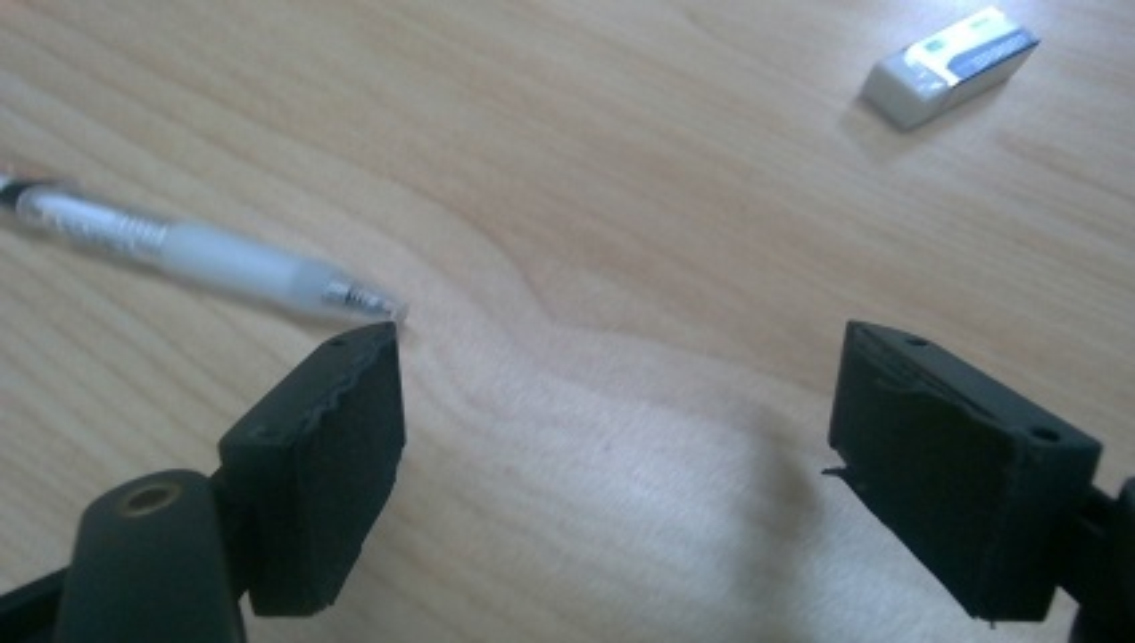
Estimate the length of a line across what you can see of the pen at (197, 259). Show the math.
Actual span ≈ 1.2 cm
Opposite edges: (192, 279), (208, 225)
Span in pixels = √((208 - 192)² + (279 - 225)²) = 56 px
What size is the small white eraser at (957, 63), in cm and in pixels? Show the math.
Actual span ≈ 4.5 cm
Opposite edges: (876, 104), (1025, 30)
Span in pixels = √((1025 - 876)² + (104 - 30)²) = 166 px
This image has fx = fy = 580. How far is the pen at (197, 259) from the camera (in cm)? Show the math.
Depth = focal length × actual span / span in pixels = 580 × 1.2 / 56 = 12.4 cm
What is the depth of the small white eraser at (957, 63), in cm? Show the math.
Depth = focal length × actual span / span in pixels = 580 × 4.5 / 166 = 15.7 cm
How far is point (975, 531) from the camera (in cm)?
6.4
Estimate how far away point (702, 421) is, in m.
0.116
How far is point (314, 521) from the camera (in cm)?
6.5
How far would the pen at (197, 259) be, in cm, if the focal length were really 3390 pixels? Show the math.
Depth = focal length × actual span / span in pixels = 3390 × 1.2 / 56 = 72.6 cm
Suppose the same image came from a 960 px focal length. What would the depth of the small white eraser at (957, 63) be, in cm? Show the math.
Depth = focal length × actual span / span in pixels = 960 × 4.5 / 166 = 26.0 cm
